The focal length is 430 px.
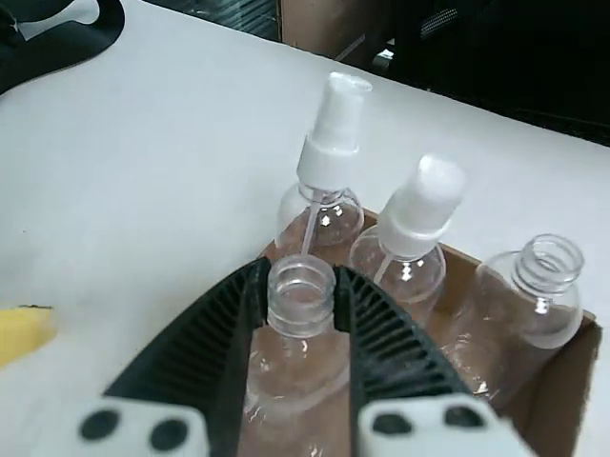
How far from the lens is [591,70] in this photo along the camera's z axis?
0.444 meters

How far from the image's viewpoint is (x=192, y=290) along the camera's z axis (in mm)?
299

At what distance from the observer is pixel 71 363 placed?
10.14 inches

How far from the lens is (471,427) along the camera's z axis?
7.5 centimetres

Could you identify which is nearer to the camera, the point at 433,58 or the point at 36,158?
the point at 36,158

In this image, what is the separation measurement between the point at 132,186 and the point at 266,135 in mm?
140

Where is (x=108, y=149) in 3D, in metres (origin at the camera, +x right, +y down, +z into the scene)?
(-0.195, -0.076, 0.412)

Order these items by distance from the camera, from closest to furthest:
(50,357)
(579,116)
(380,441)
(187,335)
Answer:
(380,441)
(187,335)
(50,357)
(579,116)

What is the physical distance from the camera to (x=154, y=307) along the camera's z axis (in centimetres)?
28.8

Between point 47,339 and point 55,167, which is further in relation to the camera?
point 55,167

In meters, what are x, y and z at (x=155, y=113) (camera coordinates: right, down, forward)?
(-0.167, -0.123, 0.460)

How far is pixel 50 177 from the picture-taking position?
0.379 m

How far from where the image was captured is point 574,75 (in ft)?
1.498

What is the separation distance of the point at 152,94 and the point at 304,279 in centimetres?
42.3

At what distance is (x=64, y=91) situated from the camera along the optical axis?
0.474 m

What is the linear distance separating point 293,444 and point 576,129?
0.469 meters
